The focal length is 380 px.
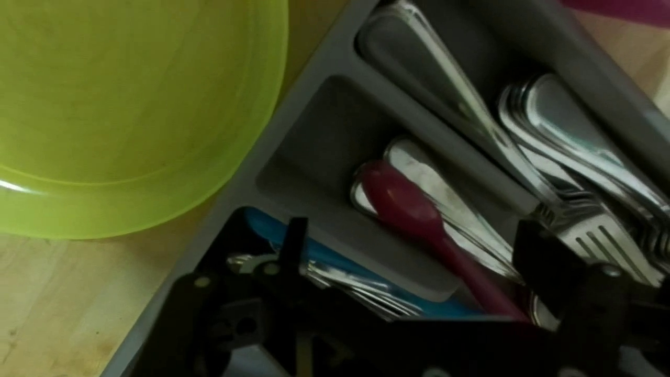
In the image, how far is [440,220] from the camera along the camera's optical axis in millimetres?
187

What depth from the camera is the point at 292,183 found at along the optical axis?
0.571ft

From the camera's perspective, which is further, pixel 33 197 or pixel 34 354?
pixel 34 354

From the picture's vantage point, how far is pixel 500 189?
6.91 inches

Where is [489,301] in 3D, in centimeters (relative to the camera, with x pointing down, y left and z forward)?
(6.4, -8.6, 21.9)

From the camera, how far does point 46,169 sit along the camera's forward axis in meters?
0.178

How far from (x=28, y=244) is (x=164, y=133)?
0.309 feet

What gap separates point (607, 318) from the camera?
0.088 m

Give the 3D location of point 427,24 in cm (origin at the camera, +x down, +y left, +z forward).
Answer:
(-7.2, -3.9, 16.6)

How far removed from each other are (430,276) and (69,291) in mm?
193

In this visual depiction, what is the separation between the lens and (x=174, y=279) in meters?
0.163

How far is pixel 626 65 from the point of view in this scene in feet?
0.640

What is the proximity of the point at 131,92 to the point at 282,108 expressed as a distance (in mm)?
78

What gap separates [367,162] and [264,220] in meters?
0.061

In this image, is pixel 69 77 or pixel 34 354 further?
pixel 34 354

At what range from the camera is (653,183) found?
7.60 inches

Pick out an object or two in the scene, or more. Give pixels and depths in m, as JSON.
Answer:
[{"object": "grey divided utensil tray", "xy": [324, 231], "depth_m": 0.161}, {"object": "pink spoon", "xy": [419, 209], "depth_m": 0.182}]
